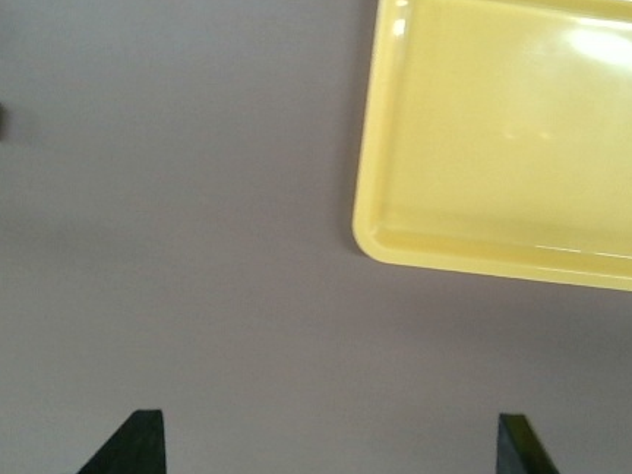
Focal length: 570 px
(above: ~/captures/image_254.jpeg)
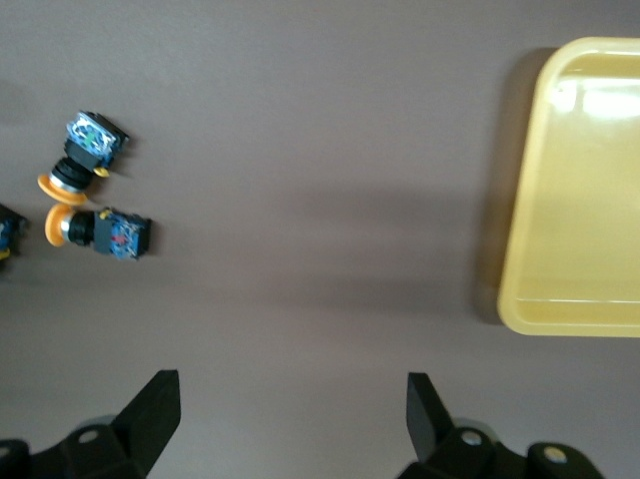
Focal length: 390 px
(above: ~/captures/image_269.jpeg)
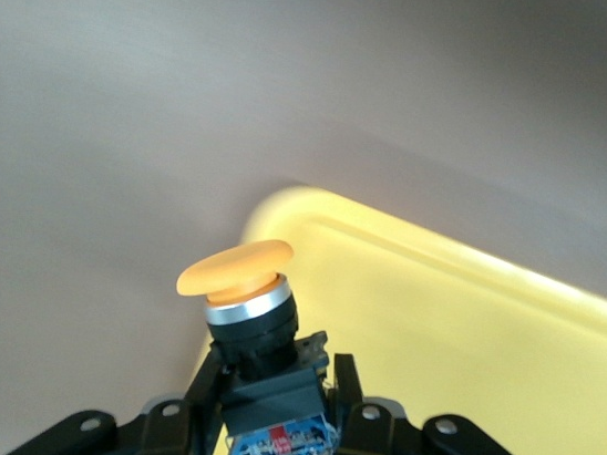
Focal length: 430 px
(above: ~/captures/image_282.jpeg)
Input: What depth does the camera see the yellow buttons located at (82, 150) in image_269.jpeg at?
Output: Roughly 31.8cm.
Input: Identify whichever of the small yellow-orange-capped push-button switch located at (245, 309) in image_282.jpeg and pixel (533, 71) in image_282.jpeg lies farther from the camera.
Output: pixel (533, 71) in image_282.jpeg
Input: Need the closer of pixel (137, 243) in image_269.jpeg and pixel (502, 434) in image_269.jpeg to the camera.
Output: Pixel (137, 243) in image_269.jpeg is closest.
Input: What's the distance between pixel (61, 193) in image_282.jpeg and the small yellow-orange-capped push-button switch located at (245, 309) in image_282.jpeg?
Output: It's about 21.6cm.
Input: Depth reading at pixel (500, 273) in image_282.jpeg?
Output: It's roughly 25.8cm from the lens.
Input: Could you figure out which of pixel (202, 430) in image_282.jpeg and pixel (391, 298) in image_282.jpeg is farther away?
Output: Pixel (391, 298) in image_282.jpeg is the farther one.
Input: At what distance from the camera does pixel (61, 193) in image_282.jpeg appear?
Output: Roughly 28.5cm from the viewpoint.
